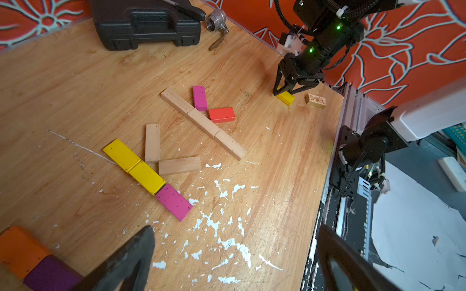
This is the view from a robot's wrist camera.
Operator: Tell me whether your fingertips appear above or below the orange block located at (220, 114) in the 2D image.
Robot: The fingertips appear below the orange block located at (220, 114) in the 2D image.
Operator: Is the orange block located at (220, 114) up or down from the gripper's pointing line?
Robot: In the gripper's own frame, pointing straight at the orange block located at (220, 114) requires the gripper to move down.
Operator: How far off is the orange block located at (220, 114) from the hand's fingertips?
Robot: I'd put it at 30.9 centimeters.
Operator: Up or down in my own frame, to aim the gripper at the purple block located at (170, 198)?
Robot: In the gripper frame, pointing straight at the purple block located at (170, 198) requires the gripper to move down.
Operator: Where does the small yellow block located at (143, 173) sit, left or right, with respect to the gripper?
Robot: That's left.
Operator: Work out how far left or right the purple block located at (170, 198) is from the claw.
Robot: About 11.2 centimeters to the left, I think.
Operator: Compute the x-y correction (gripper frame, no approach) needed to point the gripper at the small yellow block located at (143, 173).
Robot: Shift 16.2 centimeters to the left and 8.9 centimeters down.
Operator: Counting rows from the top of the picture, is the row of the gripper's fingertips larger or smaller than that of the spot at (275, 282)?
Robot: The row number is smaller for the gripper's fingertips.
